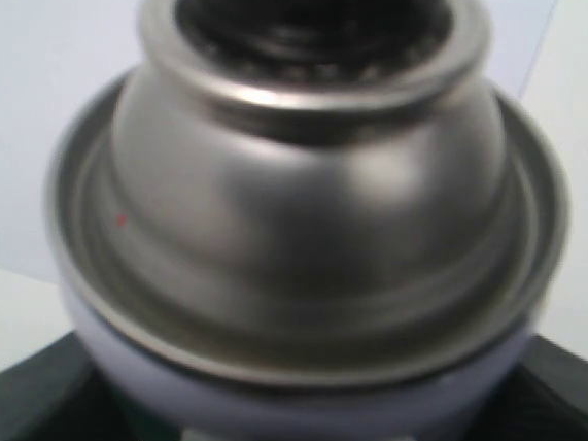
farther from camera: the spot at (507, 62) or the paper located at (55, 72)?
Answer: The paper located at (55, 72).
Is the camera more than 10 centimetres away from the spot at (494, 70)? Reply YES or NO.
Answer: YES.
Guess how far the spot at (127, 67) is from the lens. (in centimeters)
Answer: 19.7 centimetres.
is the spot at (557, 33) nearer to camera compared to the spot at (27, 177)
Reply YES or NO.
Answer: YES.
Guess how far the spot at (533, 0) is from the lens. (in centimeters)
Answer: 15.9 centimetres.
